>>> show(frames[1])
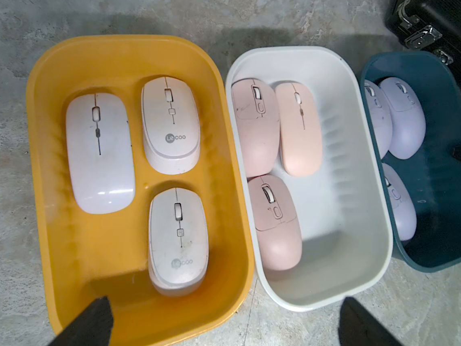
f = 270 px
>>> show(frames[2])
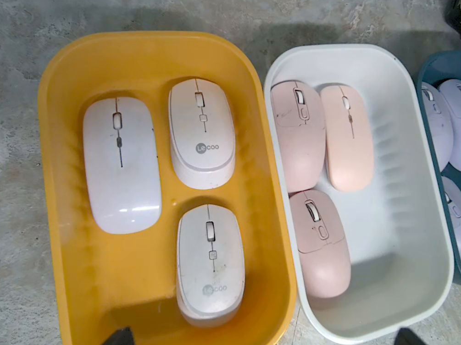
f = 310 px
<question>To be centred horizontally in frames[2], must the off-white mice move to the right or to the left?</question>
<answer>Right</answer>
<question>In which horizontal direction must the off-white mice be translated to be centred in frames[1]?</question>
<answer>Right</answer>
